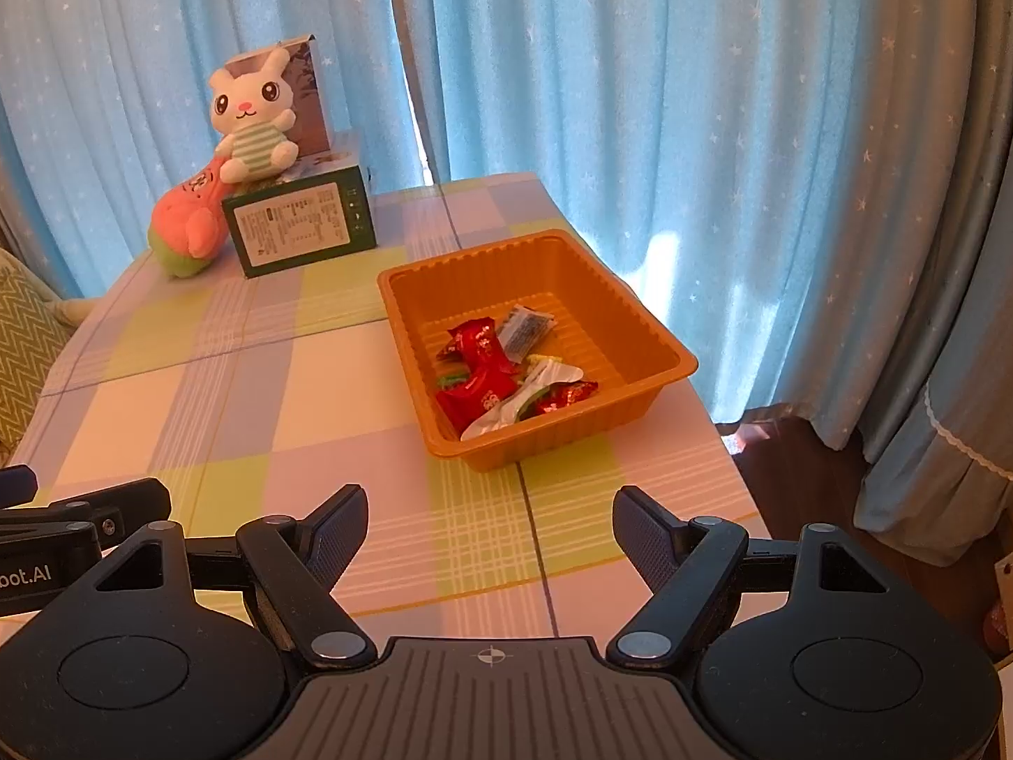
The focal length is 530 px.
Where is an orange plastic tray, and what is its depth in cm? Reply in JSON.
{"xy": [548, 254], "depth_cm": 57.0}
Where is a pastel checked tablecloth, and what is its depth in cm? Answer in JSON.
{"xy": [325, 403], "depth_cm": 48.8}
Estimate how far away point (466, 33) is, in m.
0.807
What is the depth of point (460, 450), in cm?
34.4
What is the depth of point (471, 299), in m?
0.568
